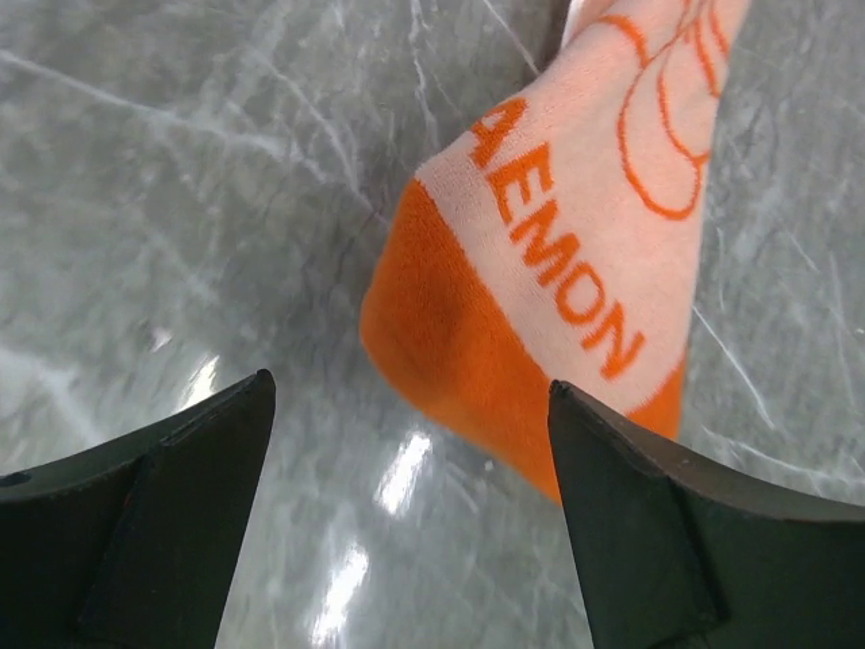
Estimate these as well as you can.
sideways offset of the orange towel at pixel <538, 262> from fingertips: 48 mm to the right
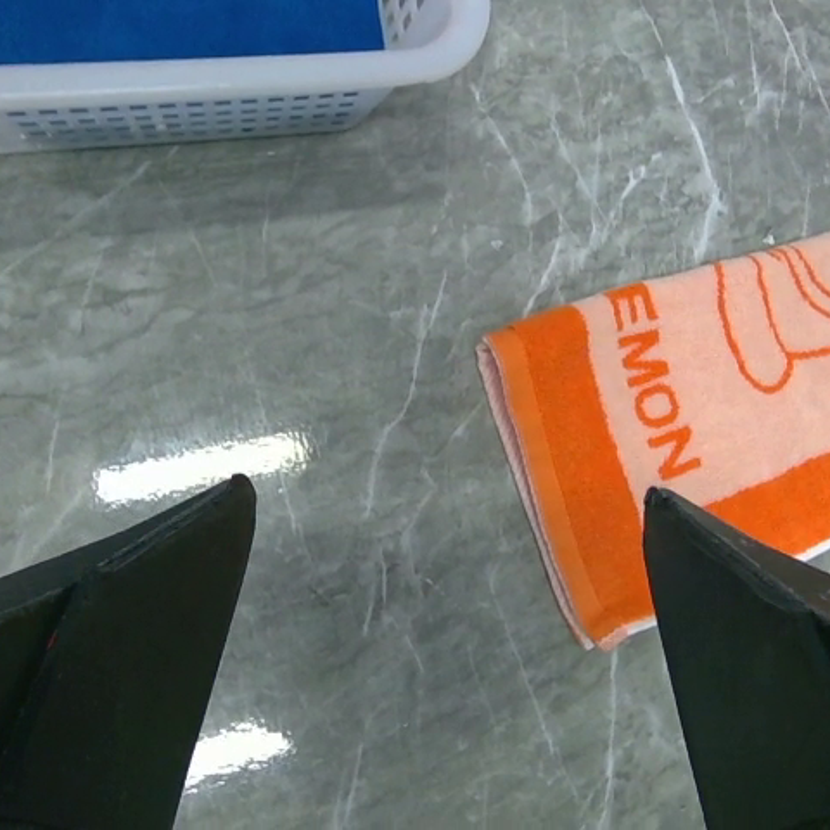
sideways offset of the orange towel at pixel <815, 384> from fingertips: 206 mm to the right
